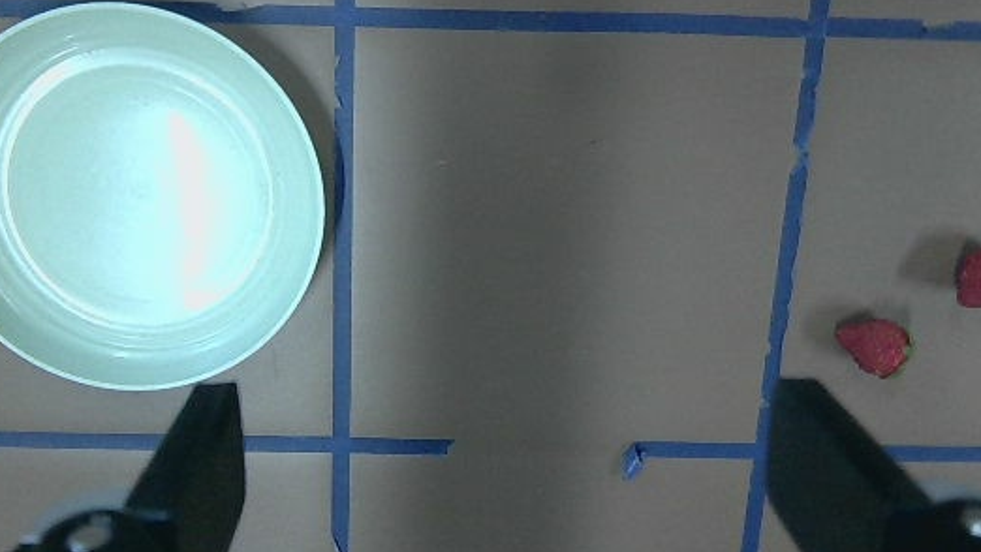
Splitting the image down the middle, would the left piece hold less or more of the plate at pixel <126, 190> than the right piece? Answer: More.
Scanning sideways across the image, starting from which edge, right or left, would the strawberry at pixel <878, 344> turn up sooner? Answer: Right.
Sideways bump of the strawberry at pixel <878, 344> with the gripper: trailing edge is left or right, camera view? Answer: Left.
